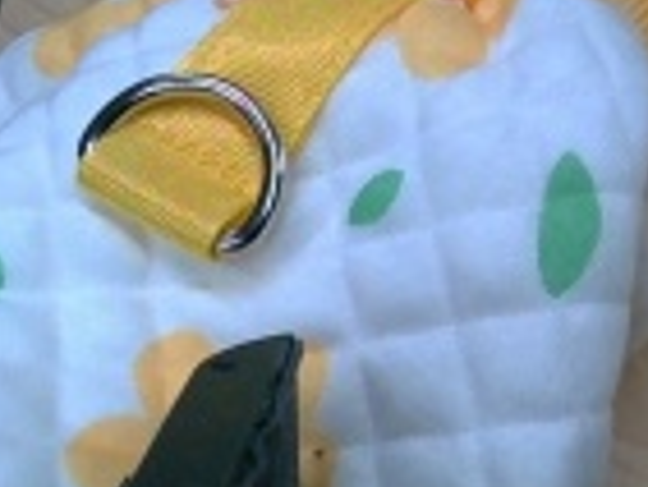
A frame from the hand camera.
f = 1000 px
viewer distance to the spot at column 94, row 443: 9.0 cm.
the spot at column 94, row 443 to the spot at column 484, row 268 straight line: 4.1 cm.
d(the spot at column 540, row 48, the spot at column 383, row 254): 3.1 cm.
